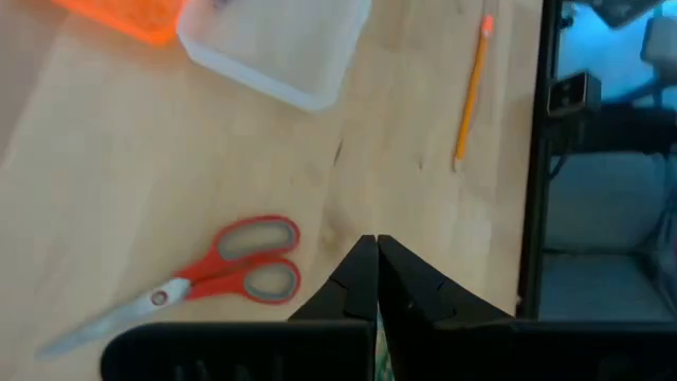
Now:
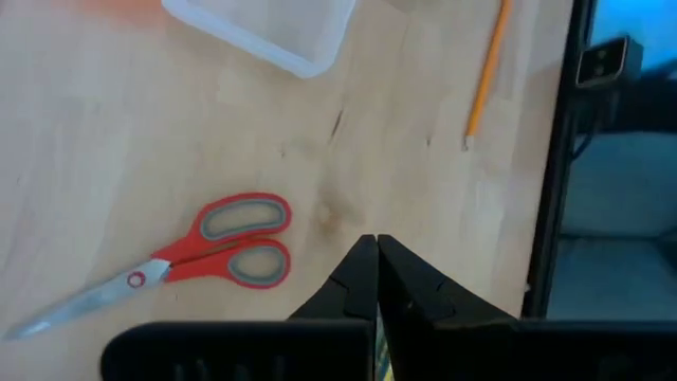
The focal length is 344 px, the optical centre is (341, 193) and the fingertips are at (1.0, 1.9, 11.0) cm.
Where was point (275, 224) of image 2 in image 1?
[285, 244]
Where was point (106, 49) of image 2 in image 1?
[133, 91]
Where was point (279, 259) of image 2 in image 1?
[290, 276]
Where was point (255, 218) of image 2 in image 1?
[267, 239]
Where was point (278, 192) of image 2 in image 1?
[288, 214]
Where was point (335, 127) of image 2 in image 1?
[337, 156]
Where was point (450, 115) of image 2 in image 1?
[438, 142]
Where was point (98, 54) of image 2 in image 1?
[126, 96]
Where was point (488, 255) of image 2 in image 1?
[480, 268]
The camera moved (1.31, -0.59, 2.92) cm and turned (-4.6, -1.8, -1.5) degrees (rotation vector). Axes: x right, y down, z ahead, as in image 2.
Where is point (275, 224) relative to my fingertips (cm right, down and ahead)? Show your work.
In image 1: (285, 244)
Lens distortion: small
Corrected for the turn = (285, 244) rotated by (4.6, 1.8, 1.5) degrees = (296, 215)
Disparity in x = 296 - 275 = 21 px
Pixels from centre = 296 - 341 = -45 px
Depth = (focal length * move right - pixels from centre * move ahead) / disparity = (344 * 1.31 - (-45) * 2.92) / 21 = (450.64 - (-131.4)) / 21 = 582.04 / 21 = 27.7 cm
Right of the camera = (x - centre x) * depth / focal length = (275 - 341) * 27.7 / 344 = -5.3 cm
Down from the camera = (y - centre y) * depth / focal length = (224 - 193) * 27.7 / 344 = 2.5 cm
Offset = (right, down, depth) - fingertips = (-5.3, 2.5, 27.7) - (1.0, 1.9, 11.0) = (-6.3, 0.6, 16.7) cm
Between the fingers? no
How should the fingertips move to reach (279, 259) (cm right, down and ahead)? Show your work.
In image 1: (290, 276)
Lens distortion: small
Corrected for the turn = (290, 276) rotated by (4.6, 1.8, 1.5) degrees = (300, 246)
Disparity in x = 300 - 279 = 21 px
Pixels from centre = 300 - 341 = -41 px
Depth = (focal length * move right - pixels from centre * move ahead) / disparity = (344 * 1.31 - (-41) * 2.92) / 21 = (450.64 - (-119.72)) / 21 = 570.36 / 21 = 27.2 cm
Right of the camera = (x - centre x) * depth / focal length = (279 - 341) * 27.2 / 344 = -4.9 cm
Down from the camera = (y - centre y) * depth / focal length = (259 - 193) * 27.2 / 344 = 5.2 cm
Offset = (right, down, depth) - fingertips = (-4.9, 5.2, 27.2) - (1.0, 1.9, 11.0) = (-5.9, 3.3, 16.2) cm
Between the fingers? no
